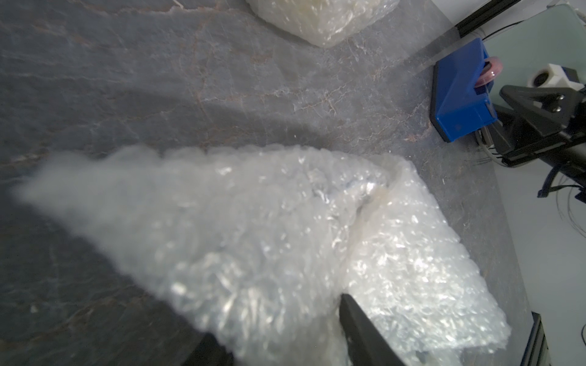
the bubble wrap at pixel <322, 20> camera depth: 12.2 centimeters
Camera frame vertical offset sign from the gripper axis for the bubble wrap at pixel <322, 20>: up
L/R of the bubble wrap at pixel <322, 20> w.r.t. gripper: right
